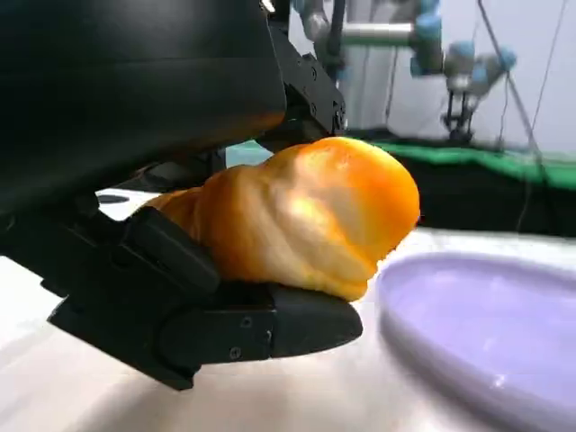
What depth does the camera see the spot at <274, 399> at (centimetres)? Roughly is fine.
16
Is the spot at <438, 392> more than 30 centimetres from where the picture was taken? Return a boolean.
False
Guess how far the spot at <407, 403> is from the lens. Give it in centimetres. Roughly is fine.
16
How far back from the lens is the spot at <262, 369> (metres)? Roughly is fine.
0.18
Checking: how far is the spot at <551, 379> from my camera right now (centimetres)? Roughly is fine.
19
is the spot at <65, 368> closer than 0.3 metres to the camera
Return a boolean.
True
